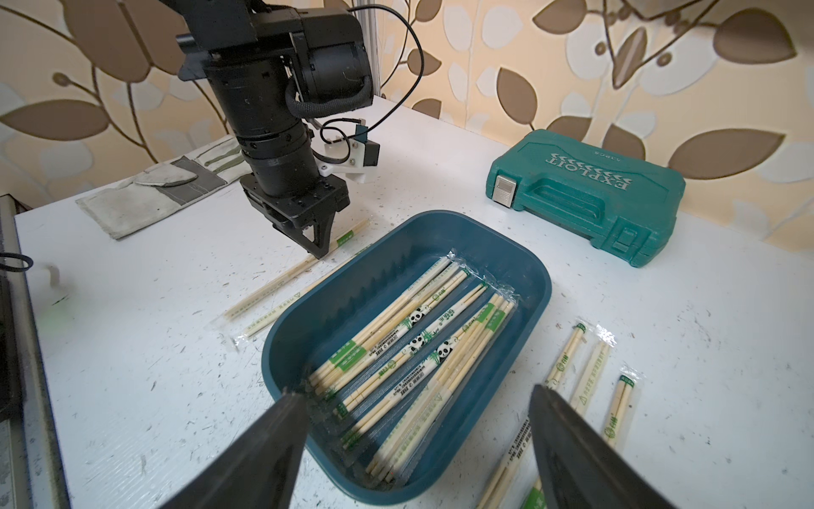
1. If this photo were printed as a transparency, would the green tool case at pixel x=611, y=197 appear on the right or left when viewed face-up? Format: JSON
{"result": "right"}
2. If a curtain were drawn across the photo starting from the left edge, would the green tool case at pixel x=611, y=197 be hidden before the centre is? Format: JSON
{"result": "no"}
